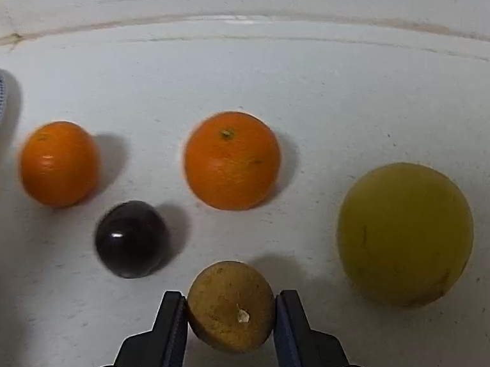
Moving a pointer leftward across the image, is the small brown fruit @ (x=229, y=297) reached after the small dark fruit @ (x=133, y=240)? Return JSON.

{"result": "no"}

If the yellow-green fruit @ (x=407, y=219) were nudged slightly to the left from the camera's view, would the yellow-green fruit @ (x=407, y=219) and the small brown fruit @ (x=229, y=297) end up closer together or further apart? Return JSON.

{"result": "closer together"}

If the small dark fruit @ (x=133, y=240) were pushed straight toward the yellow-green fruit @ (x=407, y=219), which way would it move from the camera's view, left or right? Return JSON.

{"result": "right"}

